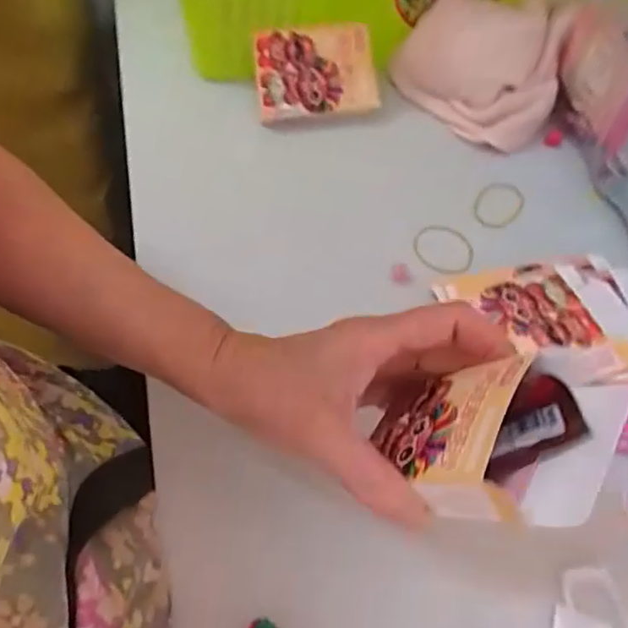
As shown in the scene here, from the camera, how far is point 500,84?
1.621ft

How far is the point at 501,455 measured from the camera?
243 mm

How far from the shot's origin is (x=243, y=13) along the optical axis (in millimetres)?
481

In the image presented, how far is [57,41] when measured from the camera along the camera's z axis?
637 mm

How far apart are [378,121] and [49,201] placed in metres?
0.290

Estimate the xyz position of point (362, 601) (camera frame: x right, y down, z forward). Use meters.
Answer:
(0.028, 0.170, 0.352)

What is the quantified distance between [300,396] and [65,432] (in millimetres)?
121

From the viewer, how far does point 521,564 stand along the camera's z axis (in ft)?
1.082

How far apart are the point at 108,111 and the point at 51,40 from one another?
0.274 ft

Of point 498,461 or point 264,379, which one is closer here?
point 498,461

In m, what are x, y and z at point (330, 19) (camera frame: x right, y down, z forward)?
(0.011, -0.237, 0.519)

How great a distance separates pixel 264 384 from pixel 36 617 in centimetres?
13.0

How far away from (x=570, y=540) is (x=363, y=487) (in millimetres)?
148

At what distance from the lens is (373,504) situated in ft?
0.846

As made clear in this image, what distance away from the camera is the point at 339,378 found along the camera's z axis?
0.893ft

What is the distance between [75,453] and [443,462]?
0.576 feet

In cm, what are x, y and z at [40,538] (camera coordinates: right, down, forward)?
(-10.8, 8.9, 23.1)

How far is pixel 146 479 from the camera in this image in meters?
0.345

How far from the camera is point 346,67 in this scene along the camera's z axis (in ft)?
1.655

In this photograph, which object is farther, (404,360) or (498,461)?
(404,360)
